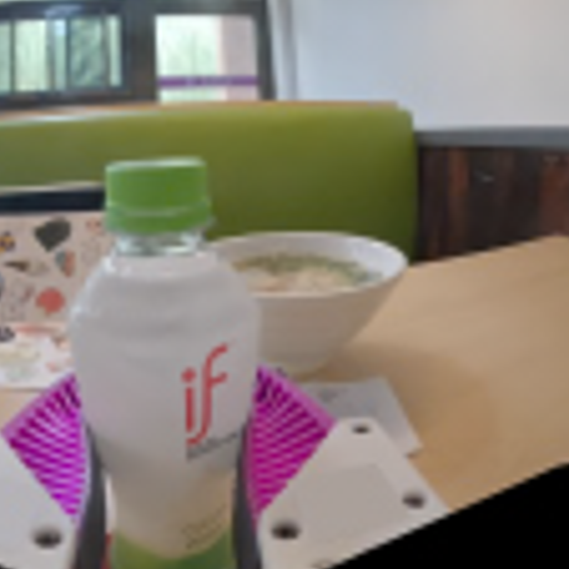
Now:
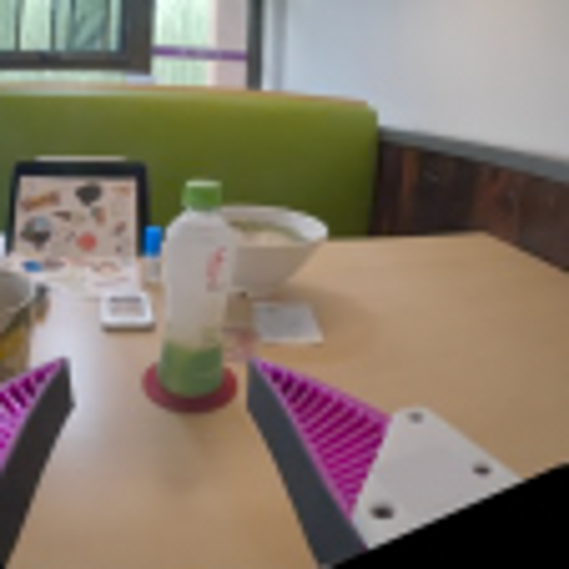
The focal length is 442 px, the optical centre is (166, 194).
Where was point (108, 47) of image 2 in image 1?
[110, 82]
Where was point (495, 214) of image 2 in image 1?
[568, 209]
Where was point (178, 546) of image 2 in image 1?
out of view
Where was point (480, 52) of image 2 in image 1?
[515, 31]
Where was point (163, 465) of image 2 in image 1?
out of view
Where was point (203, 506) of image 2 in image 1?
out of view
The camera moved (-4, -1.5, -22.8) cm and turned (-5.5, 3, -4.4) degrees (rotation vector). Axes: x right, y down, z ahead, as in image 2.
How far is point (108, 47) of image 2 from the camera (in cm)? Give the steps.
Same point in image 1: (110, 82)
Lens distortion: too large to triangulate
Depth by eye ≈ 312.3 cm
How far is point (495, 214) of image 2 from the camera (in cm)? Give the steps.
Same point in image 1: (568, 209)
Lens distortion: too large to triangulate
Depth by eye ≈ 88.3 cm
